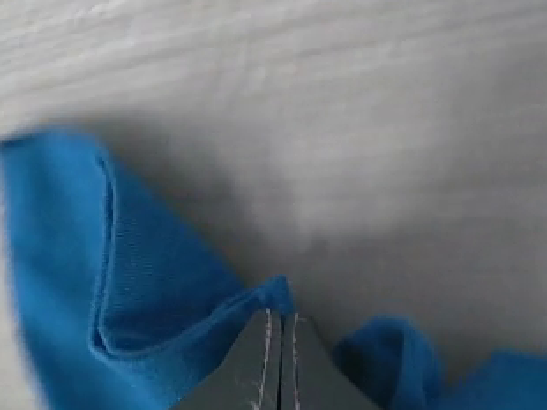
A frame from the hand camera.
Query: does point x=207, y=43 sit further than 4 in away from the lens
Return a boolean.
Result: True
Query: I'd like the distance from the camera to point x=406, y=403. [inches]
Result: 5.5 in.
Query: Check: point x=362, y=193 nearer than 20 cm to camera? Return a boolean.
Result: True
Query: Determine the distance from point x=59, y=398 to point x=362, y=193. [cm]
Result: 10.2 cm.
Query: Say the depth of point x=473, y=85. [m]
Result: 0.142 m.
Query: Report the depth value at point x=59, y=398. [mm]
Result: 189 mm.
